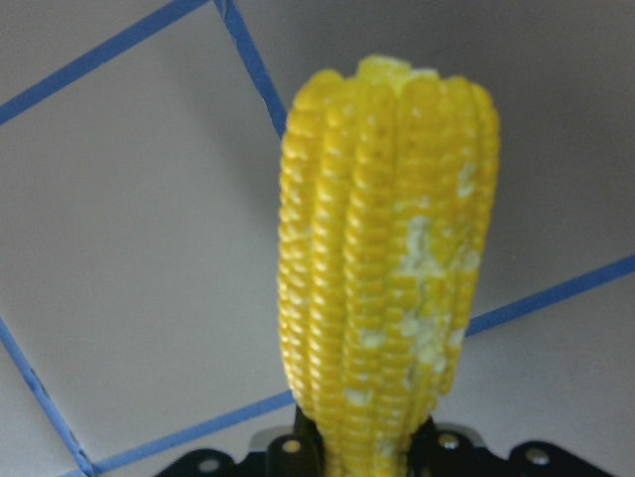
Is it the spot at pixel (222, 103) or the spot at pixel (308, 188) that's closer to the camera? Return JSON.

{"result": "spot at pixel (308, 188)"}

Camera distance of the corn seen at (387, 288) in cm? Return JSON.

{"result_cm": 13.4}

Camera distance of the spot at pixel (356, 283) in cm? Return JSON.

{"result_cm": 13.4}

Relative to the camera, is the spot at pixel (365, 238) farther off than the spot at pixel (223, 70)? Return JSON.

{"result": false}

